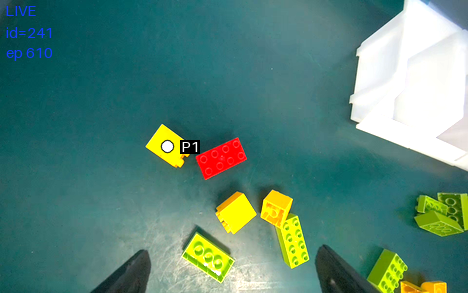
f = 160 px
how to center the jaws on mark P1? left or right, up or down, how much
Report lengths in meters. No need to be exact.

left by 0.08 meters, up by 0.01 meters

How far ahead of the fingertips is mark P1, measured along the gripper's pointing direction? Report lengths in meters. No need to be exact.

about 0.11 meters

